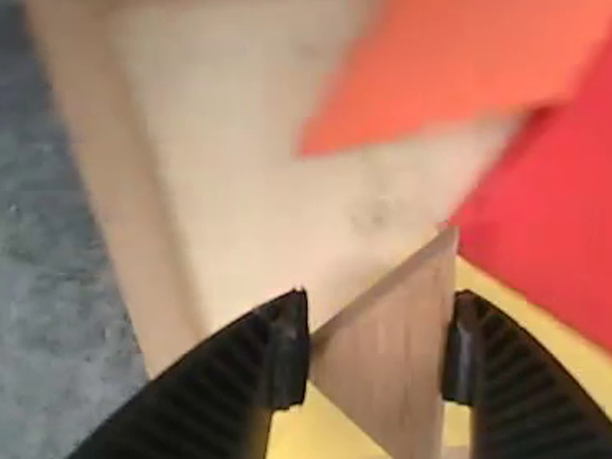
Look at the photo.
How far from the camera would you say the square wooden tray @ [107, 180] is in cm? 13.9
i need the depth for the surface at [267, 175]
(Unit: cm) 14.3
How far is the surface at [176, 206] located from the square wooden tray @ [107, 180] in cm? 1.3
Depth of the surface at [464, 74] from the viewer in cm? 12.8
Give an estimate of the distance between the surface at [574, 48] and the surface at [267, 175]. (Unit: cm) 6.1
